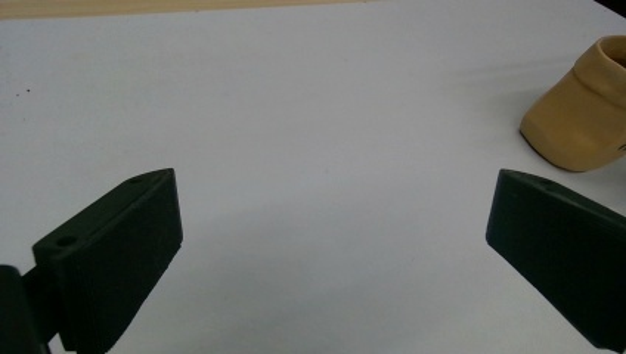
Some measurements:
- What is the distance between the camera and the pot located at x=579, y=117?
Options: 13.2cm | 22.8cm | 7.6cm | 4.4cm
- 22.8cm
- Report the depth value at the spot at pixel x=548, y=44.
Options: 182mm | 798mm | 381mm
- 381mm
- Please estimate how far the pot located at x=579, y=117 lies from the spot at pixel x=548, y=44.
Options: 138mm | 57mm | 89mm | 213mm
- 213mm
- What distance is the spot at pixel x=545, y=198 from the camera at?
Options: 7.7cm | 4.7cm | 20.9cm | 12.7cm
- 7.7cm
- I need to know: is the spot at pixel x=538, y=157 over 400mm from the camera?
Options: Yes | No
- No
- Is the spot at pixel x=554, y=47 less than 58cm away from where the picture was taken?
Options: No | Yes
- Yes
